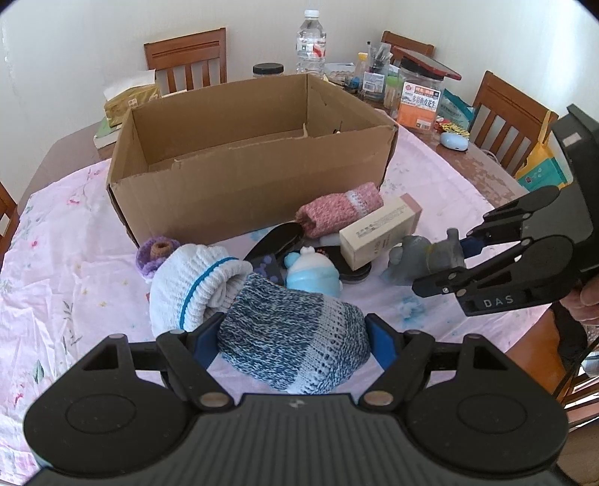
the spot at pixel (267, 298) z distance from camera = 14 cm
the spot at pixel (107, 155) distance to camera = 42 cm
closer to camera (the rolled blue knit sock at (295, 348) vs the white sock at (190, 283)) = the rolled blue knit sock
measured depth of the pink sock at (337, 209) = 25 cm
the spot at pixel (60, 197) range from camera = 33 cm
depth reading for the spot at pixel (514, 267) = 13 cm
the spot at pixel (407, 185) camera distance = 37 cm
